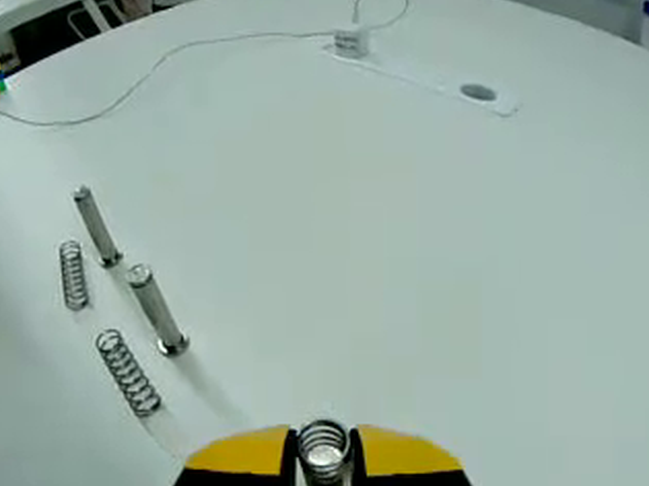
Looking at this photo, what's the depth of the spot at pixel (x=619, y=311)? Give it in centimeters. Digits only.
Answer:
22.1
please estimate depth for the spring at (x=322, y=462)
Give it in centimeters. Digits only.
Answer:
11.5
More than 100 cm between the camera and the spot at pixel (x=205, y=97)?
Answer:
no
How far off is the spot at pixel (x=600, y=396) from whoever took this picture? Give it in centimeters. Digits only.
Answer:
18.4
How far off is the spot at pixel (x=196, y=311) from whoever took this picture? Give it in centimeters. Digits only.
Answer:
23.4
